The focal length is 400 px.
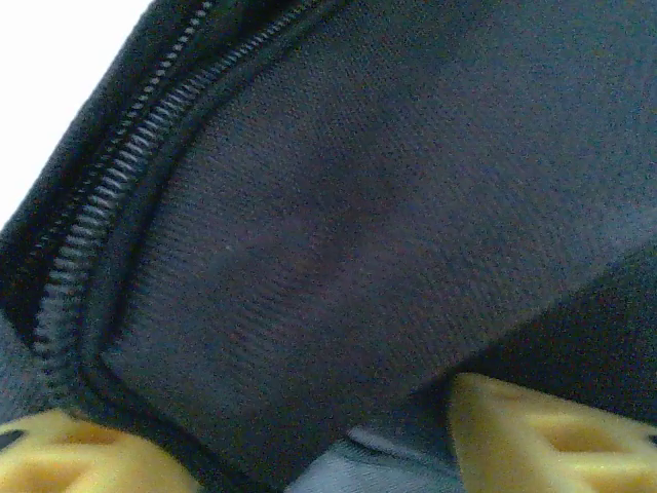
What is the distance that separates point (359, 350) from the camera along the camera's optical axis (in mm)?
65

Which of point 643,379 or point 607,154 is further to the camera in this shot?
point 643,379

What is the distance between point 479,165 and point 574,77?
0.022 m

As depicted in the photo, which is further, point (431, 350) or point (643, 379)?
point (643, 379)

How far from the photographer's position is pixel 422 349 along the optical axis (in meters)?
0.064

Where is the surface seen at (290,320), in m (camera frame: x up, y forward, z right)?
(-0.012, 0.065, -0.006)

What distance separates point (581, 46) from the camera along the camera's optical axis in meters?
0.066

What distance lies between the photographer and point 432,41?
0.070 metres

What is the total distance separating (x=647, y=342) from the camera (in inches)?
3.38

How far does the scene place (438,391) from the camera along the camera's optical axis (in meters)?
0.095

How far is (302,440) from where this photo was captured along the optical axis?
0.069 m

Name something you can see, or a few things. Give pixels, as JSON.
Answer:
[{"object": "zipper", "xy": [113, 195]}]

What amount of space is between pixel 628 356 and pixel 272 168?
0.282 ft

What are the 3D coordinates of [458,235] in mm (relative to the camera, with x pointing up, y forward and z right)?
(2, 63, 21)

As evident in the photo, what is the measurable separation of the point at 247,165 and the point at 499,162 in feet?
0.141

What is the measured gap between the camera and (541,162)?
0.210 ft

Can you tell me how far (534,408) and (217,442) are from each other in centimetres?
5.6
